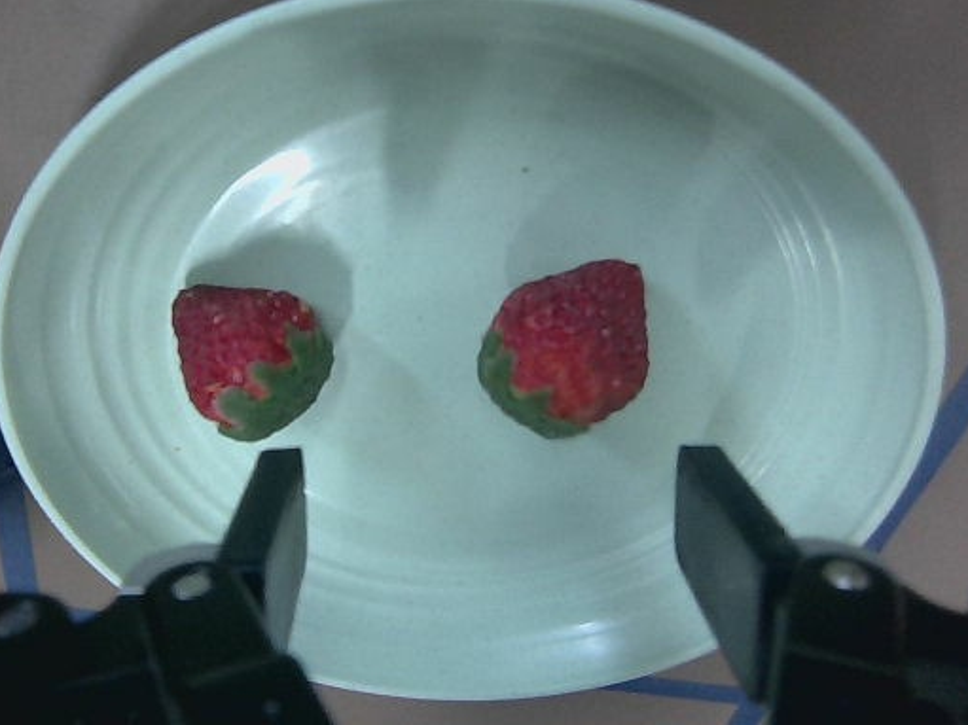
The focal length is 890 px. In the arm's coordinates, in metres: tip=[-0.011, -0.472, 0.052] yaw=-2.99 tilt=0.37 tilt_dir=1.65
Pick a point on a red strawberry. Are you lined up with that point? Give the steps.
Red strawberry: pixel (561, 364)
Going straight down, the gripper lands at: (489, 371)
Offset right in the picture ≈ 0.014 m
Offset up in the picture ≈ 0.007 m
Picture right, in the arm's axes = (cos(yaw), sin(yaw)) = (cos(-2.99), sin(-2.99)) = (-0.989, -0.151)
Picture up, in the arm's axes = (-sin(yaw), cos(yaw)) = (0.151, -0.989)
Move = offset right × picture right + offset up × picture up = 0.014 × (-0.989, -0.151) + 0.007 × (0.151, -0.989) = (-0.013, -0.009) m
Goal = tip + move = (-0.011, -0.472) + (-0.013, -0.009) = (-0.024, -0.481) m
Distance to move = √((-0.013)² + (-0.009)²) = 0.016 m
Lined up (within 0.02 m)? 0.016 < 0.02, so yes
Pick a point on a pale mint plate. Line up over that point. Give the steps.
Pale mint plate: pixel (402, 148)
Going straight down, the gripper lands at: (489, 371)
Offset right in the picture ≈ -0.016 m
Offset up in the picture ≈ 0.047 m
Picture right, in the arm's axes = (cos(yaw), sin(yaw)) = (cos(-2.99), sin(-2.99)) = (-0.989, -0.151)
Picture up, in the arm's axes = (-sin(yaw), cos(yaw)) = (0.151, -0.989)
Move = offset right × picture right + offset up × picture up = -0.016 × (-0.989, -0.151) + 0.047 × (0.151, -0.989) = (0.023, -0.044) m
Goal = tip + move = (-0.011, -0.472) + (0.023, -0.044) = (0.012, -0.516) m
Distance to move = √(0.023² + (-0.044)²) = 0.050 m
Already lined up (within 0.02 m)? 0.050 ≥ 0.02, so no
